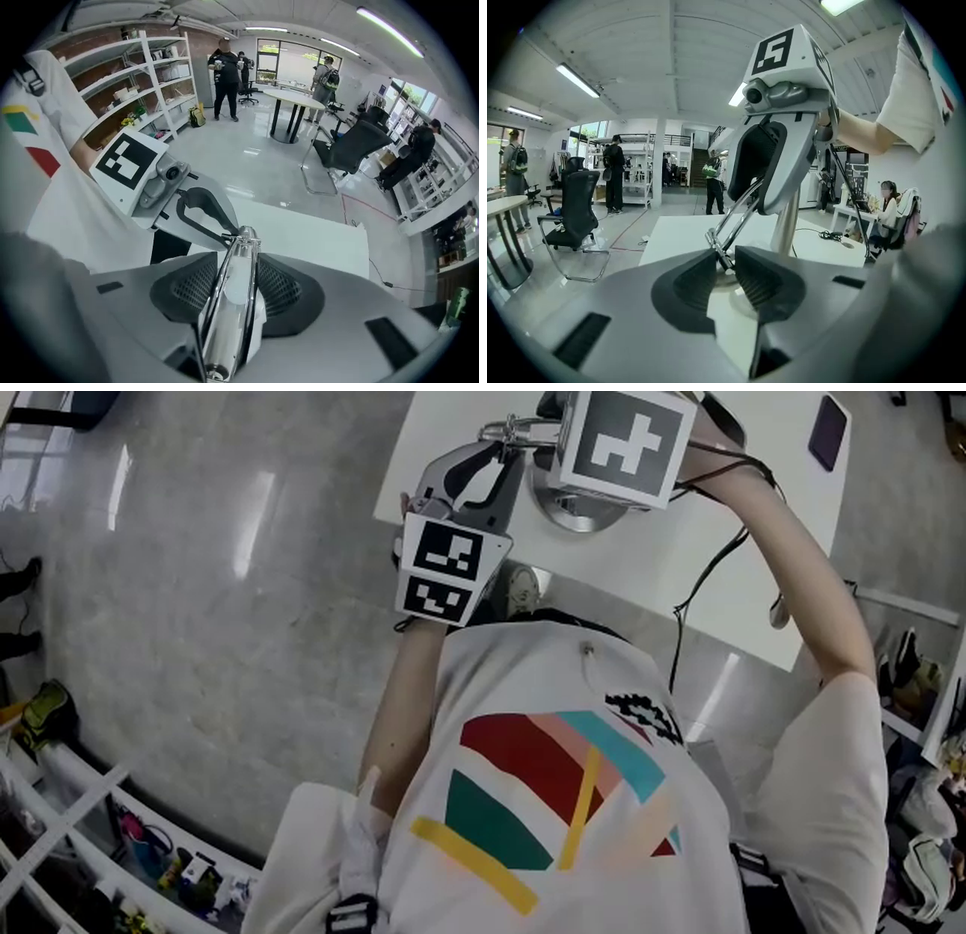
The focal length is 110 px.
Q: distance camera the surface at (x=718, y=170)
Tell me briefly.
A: 2194 mm.
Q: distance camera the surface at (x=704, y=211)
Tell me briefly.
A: 2880 mm.
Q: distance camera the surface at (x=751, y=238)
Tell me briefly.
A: 429 mm.
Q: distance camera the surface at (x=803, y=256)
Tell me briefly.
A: 307 mm.
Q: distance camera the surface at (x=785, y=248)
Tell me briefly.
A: 246 mm.
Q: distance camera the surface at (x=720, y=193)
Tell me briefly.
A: 2404 mm.
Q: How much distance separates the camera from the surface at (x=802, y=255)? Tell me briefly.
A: Maybe 312 mm.
